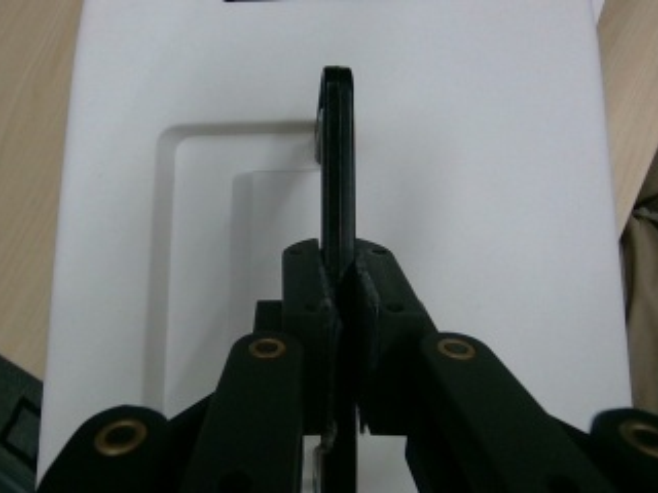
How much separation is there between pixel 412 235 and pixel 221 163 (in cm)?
8.5

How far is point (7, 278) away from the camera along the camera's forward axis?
1.183 feet

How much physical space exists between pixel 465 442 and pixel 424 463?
0.018m

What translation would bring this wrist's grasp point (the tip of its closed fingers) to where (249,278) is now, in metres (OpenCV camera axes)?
(-0.033, 0.005, 0.067)

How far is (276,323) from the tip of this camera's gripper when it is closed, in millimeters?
27

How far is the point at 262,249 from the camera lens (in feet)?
0.600

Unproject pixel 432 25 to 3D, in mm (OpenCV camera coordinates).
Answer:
(44, -95, 195)

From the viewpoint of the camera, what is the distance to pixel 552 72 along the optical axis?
19.5 centimetres

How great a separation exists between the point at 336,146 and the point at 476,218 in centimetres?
9.7

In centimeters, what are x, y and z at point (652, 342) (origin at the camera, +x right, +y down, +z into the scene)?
(26.8, 8.0, 39.0)

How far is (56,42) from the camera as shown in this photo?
0.398 meters

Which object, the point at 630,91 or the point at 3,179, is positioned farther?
the point at 3,179

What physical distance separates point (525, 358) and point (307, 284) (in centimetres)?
12.6

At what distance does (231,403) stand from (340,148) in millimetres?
69

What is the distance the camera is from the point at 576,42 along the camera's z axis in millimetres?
197

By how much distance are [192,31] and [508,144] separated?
14.4 centimetres

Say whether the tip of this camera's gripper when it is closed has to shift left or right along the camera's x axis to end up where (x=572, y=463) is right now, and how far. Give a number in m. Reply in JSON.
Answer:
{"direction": "right", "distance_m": 0.027}

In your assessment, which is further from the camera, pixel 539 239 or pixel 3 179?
pixel 3 179

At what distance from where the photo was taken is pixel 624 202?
337mm

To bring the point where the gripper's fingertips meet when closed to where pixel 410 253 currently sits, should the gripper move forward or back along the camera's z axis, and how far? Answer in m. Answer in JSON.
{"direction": "forward", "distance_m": 0.070}

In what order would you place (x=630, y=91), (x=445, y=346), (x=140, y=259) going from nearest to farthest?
(x=445, y=346) → (x=140, y=259) → (x=630, y=91)

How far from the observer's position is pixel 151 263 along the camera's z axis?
0.179 m

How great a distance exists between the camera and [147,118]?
0.607ft

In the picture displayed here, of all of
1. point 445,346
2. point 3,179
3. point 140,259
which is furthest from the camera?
point 3,179

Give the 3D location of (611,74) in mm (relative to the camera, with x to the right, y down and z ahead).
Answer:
(215, -131, 356)

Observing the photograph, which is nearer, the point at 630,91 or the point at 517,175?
the point at 517,175

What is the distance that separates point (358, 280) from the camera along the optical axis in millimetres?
93
